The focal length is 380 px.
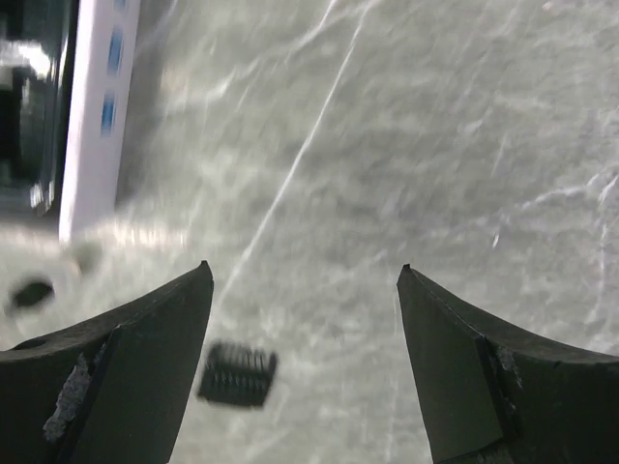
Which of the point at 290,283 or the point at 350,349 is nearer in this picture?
the point at 290,283

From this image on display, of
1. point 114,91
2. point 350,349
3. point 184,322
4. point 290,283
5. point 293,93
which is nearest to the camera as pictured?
point 184,322

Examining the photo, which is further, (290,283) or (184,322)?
(290,283)

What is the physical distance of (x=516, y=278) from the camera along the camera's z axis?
28.8cm

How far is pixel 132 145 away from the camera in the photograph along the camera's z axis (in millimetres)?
220

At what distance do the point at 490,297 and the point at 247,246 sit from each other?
18.7cm

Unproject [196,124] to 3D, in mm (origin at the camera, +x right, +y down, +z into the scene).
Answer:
(-70, -62, 222)

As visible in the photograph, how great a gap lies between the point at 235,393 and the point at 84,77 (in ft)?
0.705

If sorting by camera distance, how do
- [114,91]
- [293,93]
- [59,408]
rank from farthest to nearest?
1. [293,93]
2. [114,91]
3. [59,408]

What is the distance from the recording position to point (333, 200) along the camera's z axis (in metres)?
0.248

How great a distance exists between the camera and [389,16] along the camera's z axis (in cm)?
22.2

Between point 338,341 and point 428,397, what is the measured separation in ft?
0.567

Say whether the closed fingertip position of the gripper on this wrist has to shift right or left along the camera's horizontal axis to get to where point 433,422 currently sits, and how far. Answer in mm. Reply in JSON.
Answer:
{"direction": "right", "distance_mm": 38}

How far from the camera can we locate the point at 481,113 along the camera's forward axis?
247 millimetres

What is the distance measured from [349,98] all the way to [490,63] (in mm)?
94

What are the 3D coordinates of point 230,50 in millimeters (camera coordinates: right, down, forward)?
(-49, -102, 214)

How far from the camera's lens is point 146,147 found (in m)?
0.221

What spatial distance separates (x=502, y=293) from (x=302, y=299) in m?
0.154

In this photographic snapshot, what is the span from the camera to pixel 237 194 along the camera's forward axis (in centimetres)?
23.7

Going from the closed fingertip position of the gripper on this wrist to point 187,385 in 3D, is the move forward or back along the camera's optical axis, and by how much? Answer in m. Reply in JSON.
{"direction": "back", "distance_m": 0.026}

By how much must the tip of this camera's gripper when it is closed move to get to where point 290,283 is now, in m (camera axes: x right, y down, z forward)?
(-0.012, 0.018, 0.110)

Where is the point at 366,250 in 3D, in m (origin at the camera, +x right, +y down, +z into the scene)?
(0.034, 0.014, 0.262)

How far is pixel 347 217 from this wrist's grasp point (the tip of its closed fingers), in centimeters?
11.0

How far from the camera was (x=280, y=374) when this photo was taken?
278 mm

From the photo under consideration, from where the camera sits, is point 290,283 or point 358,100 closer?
point 358,100

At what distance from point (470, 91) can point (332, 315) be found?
176 millimetres

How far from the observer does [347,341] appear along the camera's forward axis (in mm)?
279
